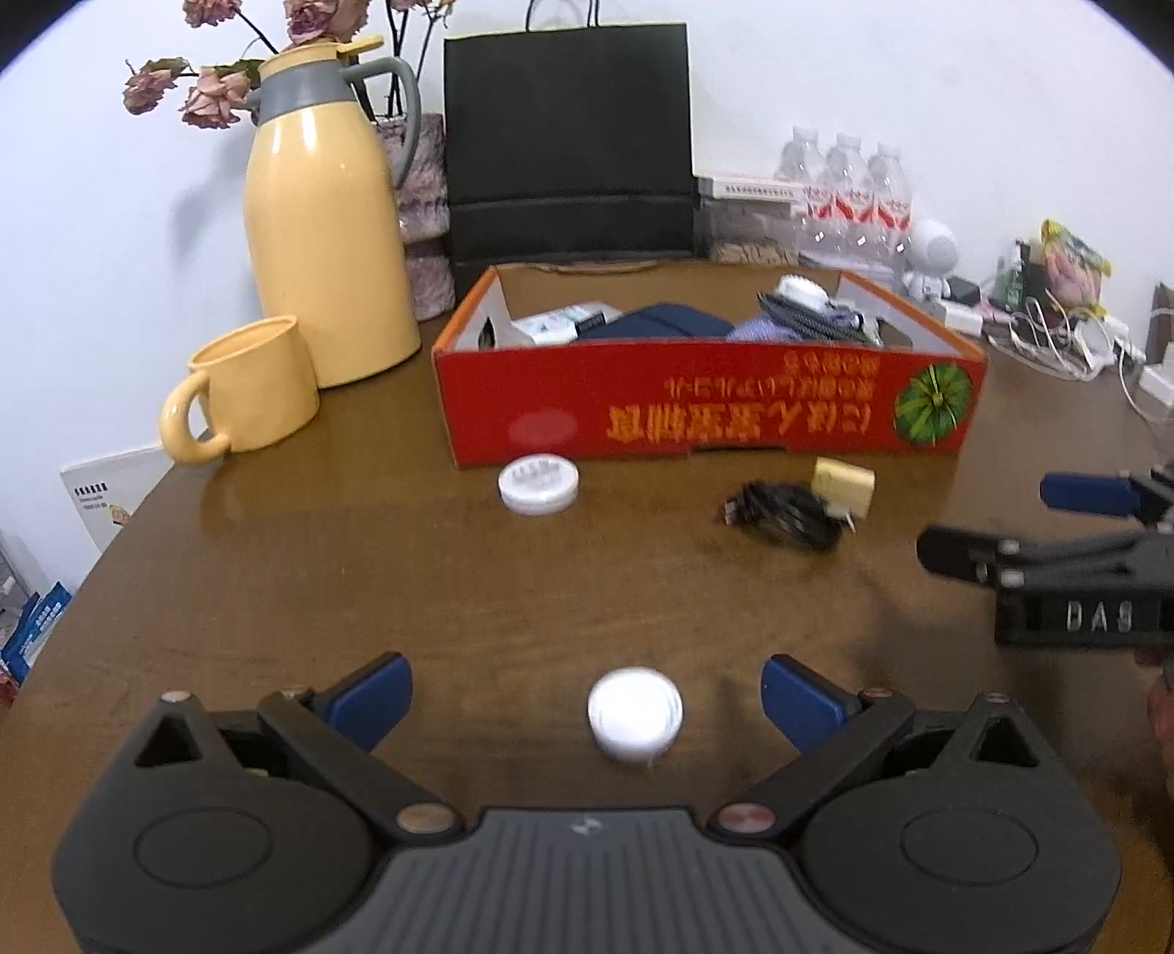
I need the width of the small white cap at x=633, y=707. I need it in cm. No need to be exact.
3 centimetres or so.
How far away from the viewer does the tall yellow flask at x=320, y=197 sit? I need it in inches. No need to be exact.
That's 13 inches.
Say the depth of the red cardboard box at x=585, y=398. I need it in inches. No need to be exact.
That's 11 inches.
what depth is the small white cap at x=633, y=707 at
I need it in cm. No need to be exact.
Roughly 16 centimetres.
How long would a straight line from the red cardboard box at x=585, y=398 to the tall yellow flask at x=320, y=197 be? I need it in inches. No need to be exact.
About 11 inches apart.
